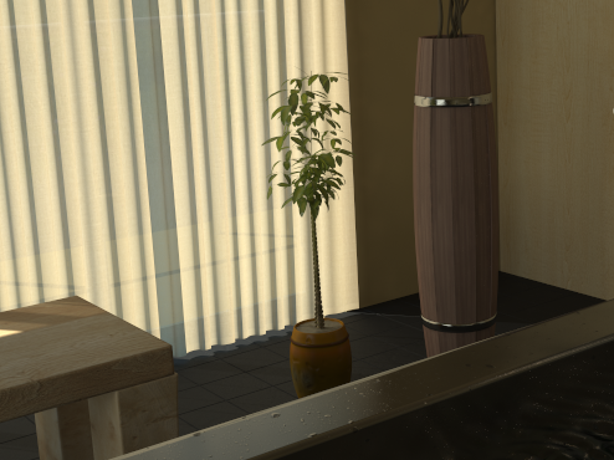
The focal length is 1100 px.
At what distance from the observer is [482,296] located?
3094 mm

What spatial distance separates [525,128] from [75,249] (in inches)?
66.9

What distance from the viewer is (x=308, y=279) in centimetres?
369

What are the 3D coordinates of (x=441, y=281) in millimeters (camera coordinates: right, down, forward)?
(379, 145, 3073)

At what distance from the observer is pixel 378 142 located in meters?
3.80

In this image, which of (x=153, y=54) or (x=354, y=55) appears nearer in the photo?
(x=153, y=54)

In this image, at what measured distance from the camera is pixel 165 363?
2.38 metres

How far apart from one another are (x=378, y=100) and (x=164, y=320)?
1048 mm

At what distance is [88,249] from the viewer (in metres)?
3.24

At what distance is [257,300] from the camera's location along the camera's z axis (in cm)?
357

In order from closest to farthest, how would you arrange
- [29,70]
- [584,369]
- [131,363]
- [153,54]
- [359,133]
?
[584,369]
[131,363]
[29,70]
[153,54]
[359,133]

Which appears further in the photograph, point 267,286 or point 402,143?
point 402,143

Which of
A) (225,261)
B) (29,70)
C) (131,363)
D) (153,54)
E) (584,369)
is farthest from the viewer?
(225,261)

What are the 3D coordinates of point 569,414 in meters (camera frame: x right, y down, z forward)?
(0.29, 0.21, 1.22)

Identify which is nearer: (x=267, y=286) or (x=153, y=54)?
(x=153, y=54)

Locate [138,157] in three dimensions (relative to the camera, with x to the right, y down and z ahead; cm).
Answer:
(-49, -21, 326)

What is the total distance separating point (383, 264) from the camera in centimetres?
390

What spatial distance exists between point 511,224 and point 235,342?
119 cm

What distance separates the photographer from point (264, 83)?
346 cm

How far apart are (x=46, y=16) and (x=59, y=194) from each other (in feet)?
1.61

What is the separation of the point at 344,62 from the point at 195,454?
2.73 meters

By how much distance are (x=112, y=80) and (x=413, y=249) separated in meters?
1.32

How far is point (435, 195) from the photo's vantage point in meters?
3.02
